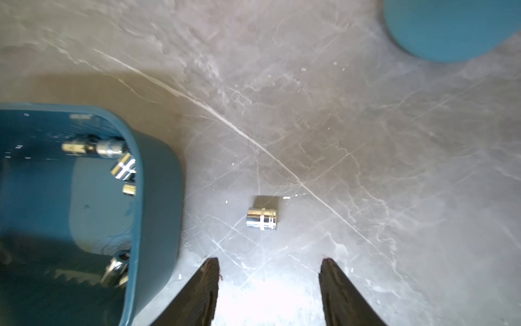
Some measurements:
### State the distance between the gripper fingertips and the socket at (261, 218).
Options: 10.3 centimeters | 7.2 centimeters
7.2 centimeters

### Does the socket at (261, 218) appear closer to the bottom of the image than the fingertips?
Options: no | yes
no

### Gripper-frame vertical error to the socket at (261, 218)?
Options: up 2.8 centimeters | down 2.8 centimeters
down 2.8 centimeters

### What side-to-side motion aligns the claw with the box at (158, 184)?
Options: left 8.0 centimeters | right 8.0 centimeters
left 8.0 centimeters

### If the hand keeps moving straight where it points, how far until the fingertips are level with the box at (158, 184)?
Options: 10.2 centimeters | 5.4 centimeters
5.4 centimeters

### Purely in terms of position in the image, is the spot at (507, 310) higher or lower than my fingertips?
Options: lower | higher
lower

